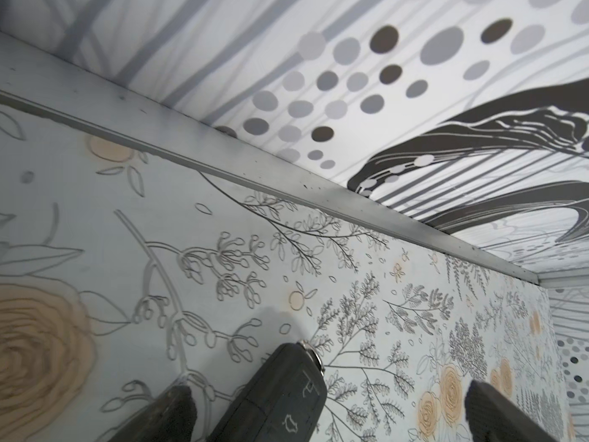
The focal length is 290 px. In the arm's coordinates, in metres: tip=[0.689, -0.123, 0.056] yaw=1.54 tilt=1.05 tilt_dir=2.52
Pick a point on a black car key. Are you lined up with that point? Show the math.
Black car key: at (278, 421)
Going straight down, the gripper lands at: (260, 383)
Gap right in the image ≈ -0.002 m
Gap up in the image ≈ -0.011 m
Image right, in the arm's axes = (cos(yaw), sin(yaw)) = (cos(1.54), sin(1.54)) = (0.031, 1.000)
Image up, in the arm's axes = (-sin(yaw), cos(yaw)) = (-1.000, 0.031)
Move = gap right × image right + gap up × image up = -0.002 × (0.031, 1.000) + (-0.011) × (-1.000, 0.031) = (0.011, -0.002) m
Goal = tip + move = (0.689, -0.123) + (0.011, -0.002) = (0.700, -0.125) m
Distance to move = √(0.011² + (-0.002)²) = 0.011 m
Lined up (within 0.02 m)? 0.011 < 0.02, so yes
